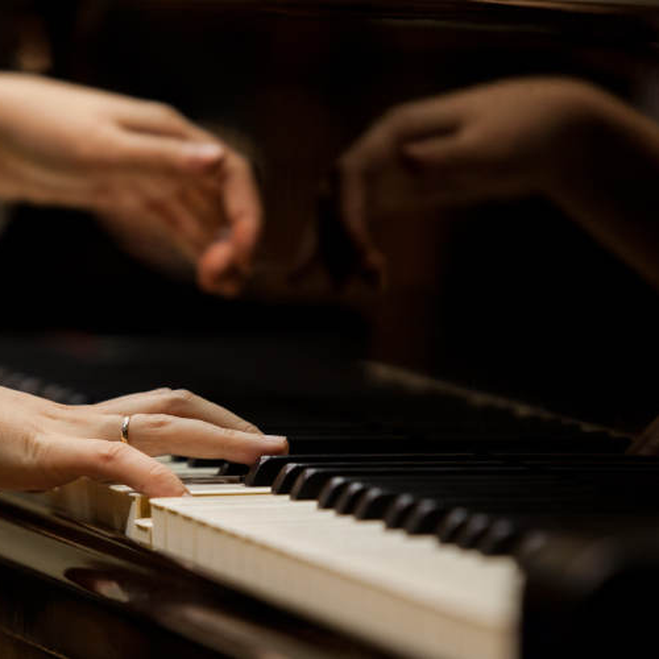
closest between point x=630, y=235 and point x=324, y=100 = Point x=630, y=235.
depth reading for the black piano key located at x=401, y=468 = 0.84 meters.
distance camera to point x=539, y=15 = 0.92 meters.
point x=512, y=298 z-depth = 0.98 meters.
